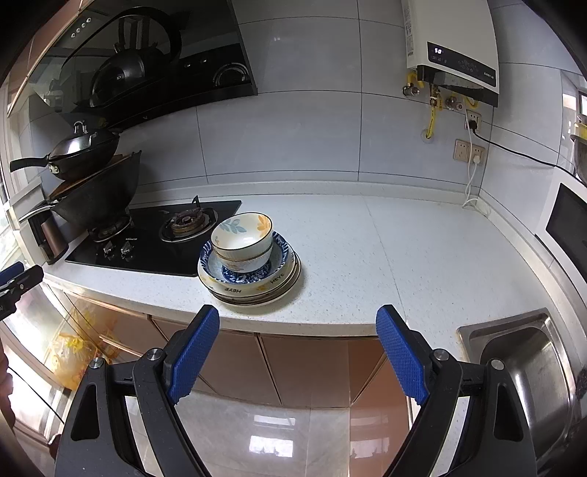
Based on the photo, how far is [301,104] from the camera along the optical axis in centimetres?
65.5

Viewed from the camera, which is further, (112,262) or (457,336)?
(112,262)

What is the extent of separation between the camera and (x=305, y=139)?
733mm

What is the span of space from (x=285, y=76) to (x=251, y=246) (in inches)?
24.21

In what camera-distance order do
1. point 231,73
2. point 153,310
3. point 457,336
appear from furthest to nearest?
point 231,73, point 153,310, point 457,336

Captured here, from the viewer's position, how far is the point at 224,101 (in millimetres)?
657

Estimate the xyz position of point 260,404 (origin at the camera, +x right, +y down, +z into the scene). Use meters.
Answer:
(-0.169, 0.770, 0.906)

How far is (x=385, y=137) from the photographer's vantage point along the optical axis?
27.26 inches

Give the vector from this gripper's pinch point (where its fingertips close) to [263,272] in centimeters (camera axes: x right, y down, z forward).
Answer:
(-5.9, 1.0, 29.4)

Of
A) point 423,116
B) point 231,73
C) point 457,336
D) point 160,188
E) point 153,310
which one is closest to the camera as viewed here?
point 457,336

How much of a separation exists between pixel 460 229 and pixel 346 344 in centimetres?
55.6

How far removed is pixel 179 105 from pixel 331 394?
1.167m

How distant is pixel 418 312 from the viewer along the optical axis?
0.380 meters

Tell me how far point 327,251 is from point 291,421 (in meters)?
0.862

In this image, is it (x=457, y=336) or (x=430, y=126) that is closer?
(x=457, y=336)

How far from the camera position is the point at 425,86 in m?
0.540

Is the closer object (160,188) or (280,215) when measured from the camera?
(280,215)

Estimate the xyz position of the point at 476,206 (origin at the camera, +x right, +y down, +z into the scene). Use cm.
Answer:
(81.2, -18.5, 75.3)

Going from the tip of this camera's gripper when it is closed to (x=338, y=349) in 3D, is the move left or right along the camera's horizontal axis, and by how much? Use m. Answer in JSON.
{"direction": "right", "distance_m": 0.092}

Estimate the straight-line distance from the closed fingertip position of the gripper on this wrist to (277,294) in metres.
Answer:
0.271

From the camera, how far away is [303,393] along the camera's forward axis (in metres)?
0.683

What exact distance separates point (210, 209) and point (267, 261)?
0.427 m

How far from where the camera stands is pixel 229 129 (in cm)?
72.3

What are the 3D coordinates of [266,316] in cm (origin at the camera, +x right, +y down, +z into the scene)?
(-5.2, 12.6, 39.8)

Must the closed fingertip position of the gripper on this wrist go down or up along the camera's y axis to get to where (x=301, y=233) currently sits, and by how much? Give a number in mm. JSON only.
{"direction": "up", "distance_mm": 77}

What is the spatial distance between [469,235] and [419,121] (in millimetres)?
439

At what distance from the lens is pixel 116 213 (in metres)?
0.629
